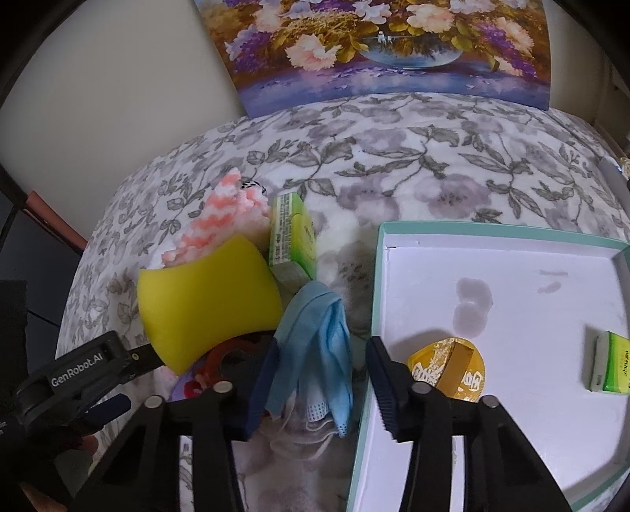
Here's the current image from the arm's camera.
[request] Checking: how far is the green tissue pack at <293, 236> from my camera right now? Answer in centimetres. Format: JSON
[reply] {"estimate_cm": 15.7}
[request] What's the distance to the yellow sponge at <209, 299> from the camera position? Answer in centimetres. Format: JSON
[reply] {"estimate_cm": 14.1}
[request] Depth of the blue face mask at <319, 343> from the viewer? Answer in centimetres. Format: JSON
[reply] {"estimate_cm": 11.6}
[request] Nearer to camera: the teal-rimmed white tray at <380, 276>, or the surface at <219, 416>? Format: JSON
[reply] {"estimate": "surface at <219, 416>"}
[request] distance camera the gold disc at <449, 366>
Answer in centimetres. Format: JSON
[reply] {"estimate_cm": 11.9}
